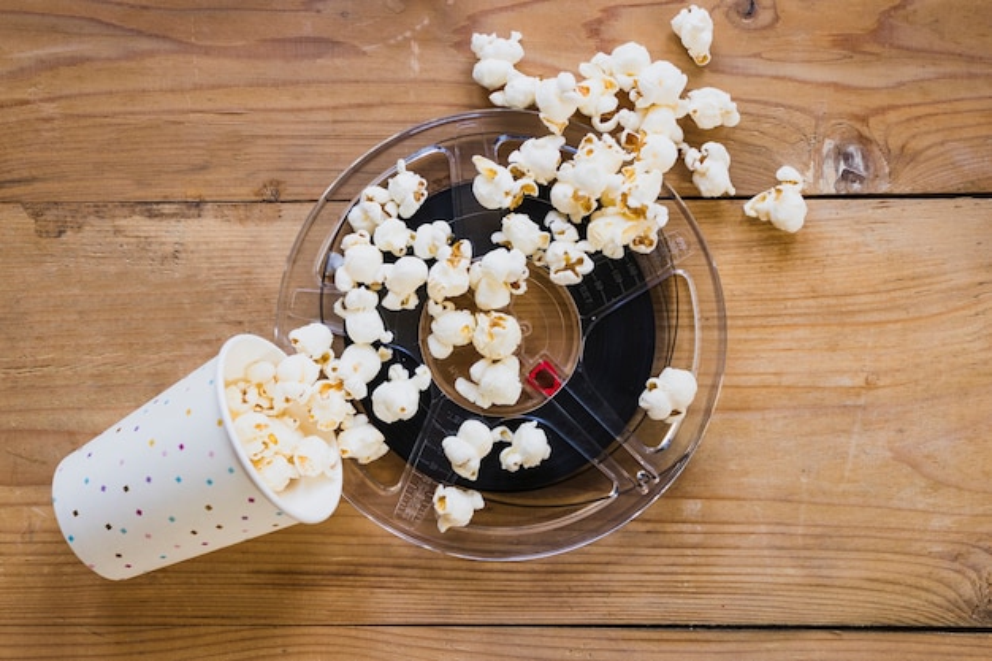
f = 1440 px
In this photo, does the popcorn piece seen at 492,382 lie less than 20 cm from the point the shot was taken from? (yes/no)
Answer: No.
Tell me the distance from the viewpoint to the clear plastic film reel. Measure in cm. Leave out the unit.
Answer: 58.4
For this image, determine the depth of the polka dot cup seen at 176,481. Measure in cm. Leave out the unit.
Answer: 50.9
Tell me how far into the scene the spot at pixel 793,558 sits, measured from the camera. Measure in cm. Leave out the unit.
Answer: 59.2
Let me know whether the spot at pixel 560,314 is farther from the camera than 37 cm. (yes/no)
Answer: Yes.
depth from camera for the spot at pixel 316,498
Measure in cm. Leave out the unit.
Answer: 53.1
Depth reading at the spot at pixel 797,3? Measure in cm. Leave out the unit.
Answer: 60.3
